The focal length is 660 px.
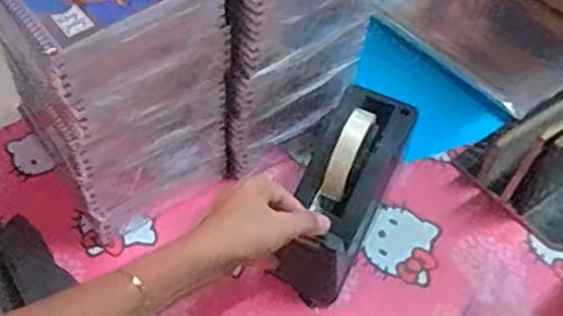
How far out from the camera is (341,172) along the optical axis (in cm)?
64.2

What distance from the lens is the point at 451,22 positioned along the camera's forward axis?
1.075 metres

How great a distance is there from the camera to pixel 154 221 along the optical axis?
711mm

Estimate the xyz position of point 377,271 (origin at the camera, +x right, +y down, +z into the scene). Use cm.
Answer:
(9.0, 11.0, 70.4)

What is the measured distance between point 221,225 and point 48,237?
0.879ft

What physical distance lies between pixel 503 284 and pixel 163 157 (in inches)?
13.70

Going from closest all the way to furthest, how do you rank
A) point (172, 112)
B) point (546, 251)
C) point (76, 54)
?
1. point (76, 54)
2. point (172, 112)
3. point (546, 251)

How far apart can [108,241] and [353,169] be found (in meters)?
0.259

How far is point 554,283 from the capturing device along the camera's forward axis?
2.349 feet

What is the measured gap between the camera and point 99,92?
0.515 metres

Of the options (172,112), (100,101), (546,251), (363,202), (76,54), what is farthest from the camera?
(546,251)

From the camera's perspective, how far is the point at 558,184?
0.753 m

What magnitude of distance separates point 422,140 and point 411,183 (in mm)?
69

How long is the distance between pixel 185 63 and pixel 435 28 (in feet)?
2.070

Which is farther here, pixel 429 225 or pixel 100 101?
pixel 429 225

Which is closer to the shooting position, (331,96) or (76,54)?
(76,54)

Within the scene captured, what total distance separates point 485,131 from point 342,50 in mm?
233

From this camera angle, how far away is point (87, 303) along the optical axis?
1.541 feet

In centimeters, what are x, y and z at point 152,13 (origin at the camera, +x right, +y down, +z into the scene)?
(-9.9, -11.1, 49.5)

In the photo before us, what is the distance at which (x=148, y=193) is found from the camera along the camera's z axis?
2.209ft

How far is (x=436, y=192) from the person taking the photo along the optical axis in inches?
30.38

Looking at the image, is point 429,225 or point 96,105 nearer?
point 96,105

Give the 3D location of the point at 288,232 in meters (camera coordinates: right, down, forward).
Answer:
(0.003, 0.060, 0.560)
